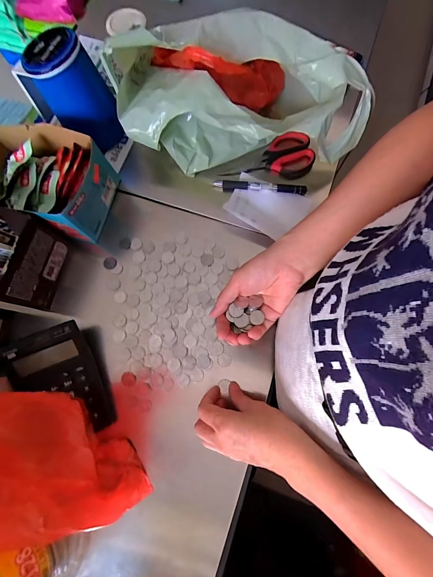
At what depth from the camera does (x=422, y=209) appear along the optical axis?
15.2cm

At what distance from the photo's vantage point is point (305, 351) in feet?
0.876

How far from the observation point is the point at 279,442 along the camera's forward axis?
0.255 meters

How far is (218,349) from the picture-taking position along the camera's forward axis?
0.360 meters

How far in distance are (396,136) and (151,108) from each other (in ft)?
0.944

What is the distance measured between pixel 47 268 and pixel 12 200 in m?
0.100

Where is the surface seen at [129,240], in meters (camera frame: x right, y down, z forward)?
(-0.126, -0.069, 0.410)

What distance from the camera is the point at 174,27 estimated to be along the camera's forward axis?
35.6 centimetres

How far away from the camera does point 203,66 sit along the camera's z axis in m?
0.332

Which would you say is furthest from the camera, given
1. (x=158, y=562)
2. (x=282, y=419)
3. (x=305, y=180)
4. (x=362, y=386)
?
(x=158, y=562)

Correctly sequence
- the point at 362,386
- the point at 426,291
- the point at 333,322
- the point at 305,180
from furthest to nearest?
1. the point at 305,180
2. the point at 333,322
3. the point at 362,386
4. the point at 426,291

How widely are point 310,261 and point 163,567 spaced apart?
0.682m

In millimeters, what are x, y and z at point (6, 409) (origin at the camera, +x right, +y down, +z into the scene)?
(-139, 82, 187)

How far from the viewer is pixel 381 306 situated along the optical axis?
0.167m

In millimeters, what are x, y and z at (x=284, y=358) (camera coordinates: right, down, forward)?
(75, 79, 295)

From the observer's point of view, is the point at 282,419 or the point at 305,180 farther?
the point at 305,180

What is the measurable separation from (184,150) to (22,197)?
0.745 feet

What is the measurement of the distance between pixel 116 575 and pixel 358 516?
543 mm

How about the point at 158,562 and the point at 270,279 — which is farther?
the point at 158,562

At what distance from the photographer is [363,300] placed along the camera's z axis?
0.598 feet

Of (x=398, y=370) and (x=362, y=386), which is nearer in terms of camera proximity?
(x=398, y=370)

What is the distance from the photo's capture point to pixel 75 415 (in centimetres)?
23.4

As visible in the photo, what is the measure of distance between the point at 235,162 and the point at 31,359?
38.7 centimetres
